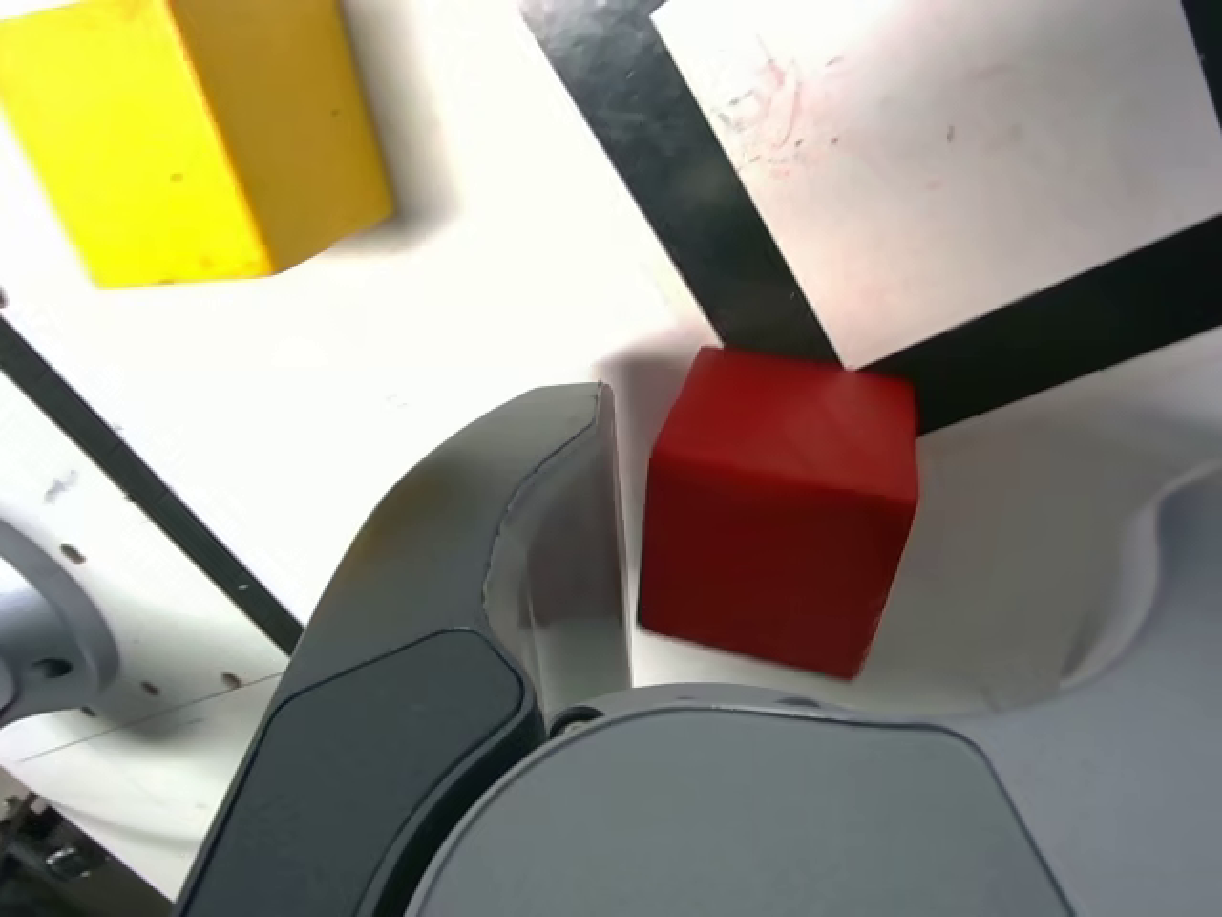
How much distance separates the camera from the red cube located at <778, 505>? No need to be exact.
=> 107 millimeters
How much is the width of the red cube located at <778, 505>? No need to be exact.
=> 38 millimeters
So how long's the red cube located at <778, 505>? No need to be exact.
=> 54 millimeters
